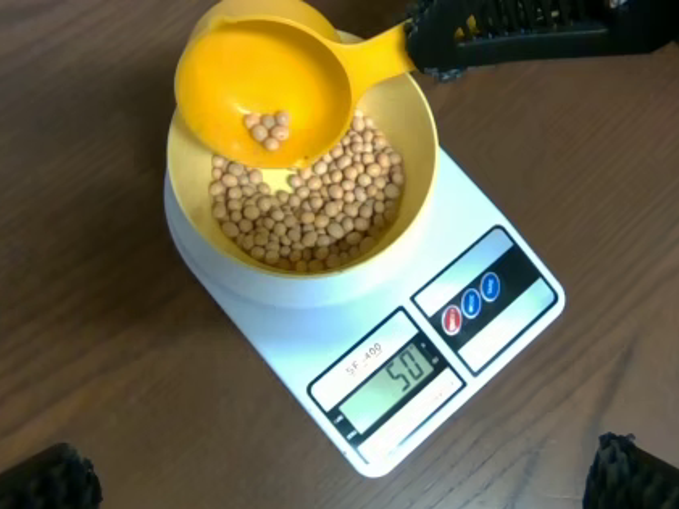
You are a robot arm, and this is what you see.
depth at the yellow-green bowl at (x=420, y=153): 247 mm
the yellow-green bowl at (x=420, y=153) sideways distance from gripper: Right: 36 mm
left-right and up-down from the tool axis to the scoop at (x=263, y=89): Left: 31 mm and up: 53 mm
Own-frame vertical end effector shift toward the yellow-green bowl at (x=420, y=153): Up
